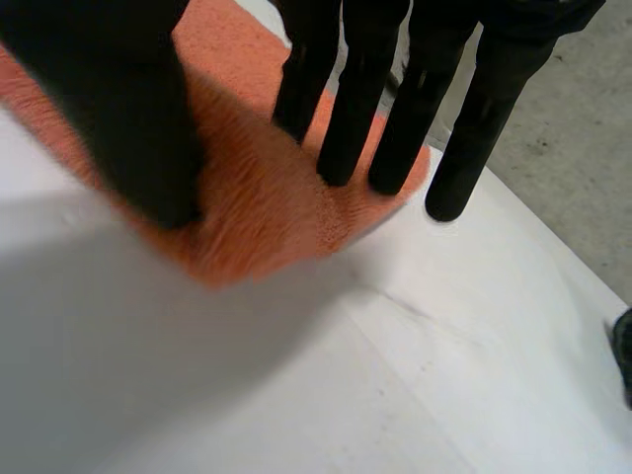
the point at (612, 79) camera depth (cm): 51.4
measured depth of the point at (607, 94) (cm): 51.9
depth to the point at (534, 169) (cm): 58.2
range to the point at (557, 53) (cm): 53.9
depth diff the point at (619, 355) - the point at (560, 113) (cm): -23.5
